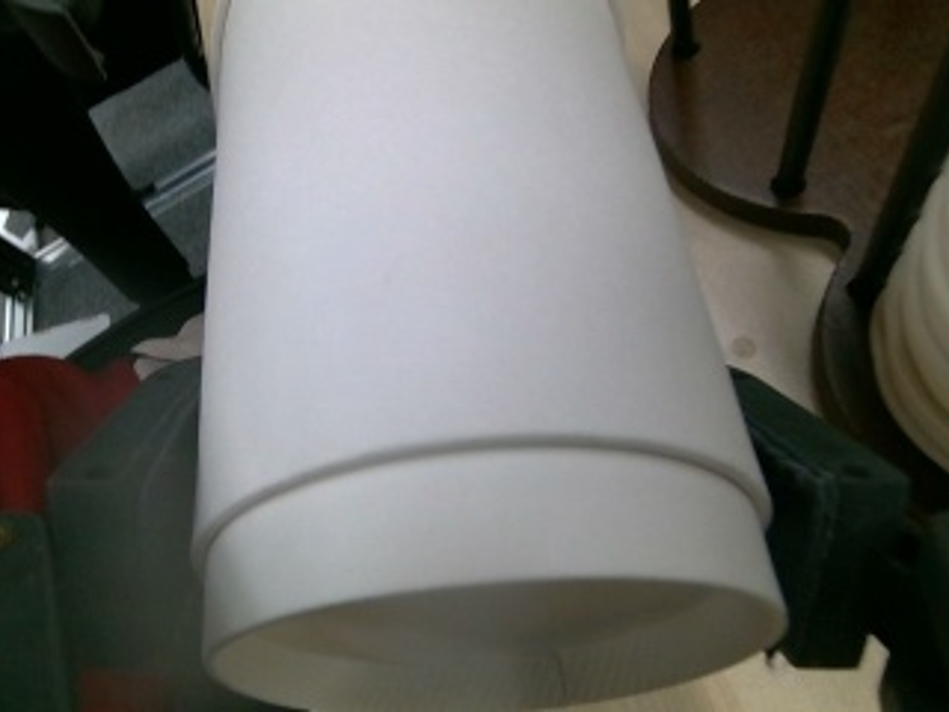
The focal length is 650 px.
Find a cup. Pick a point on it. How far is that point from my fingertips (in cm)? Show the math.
Where the fingertips would meet: pixel (437, 392), depth ≈ 11.2 cm
Cup: pixel (458, 298), depth ≈ 5.8 cm
Ahead = object depth − fingertip depth = 5.8 − 11.2 = -5.4 cm
Right of the fingertips ≈ -0.2 cm
Down from the fingertips ≈ -1.2 cm
Straight-line distance = √(ahead² + right² + down²) = √((-5.4)² + (-0.2)² + (-1.2)²) = 5.5 cm
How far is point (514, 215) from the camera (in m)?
0.062
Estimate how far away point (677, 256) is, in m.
0.071
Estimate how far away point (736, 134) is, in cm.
19.4
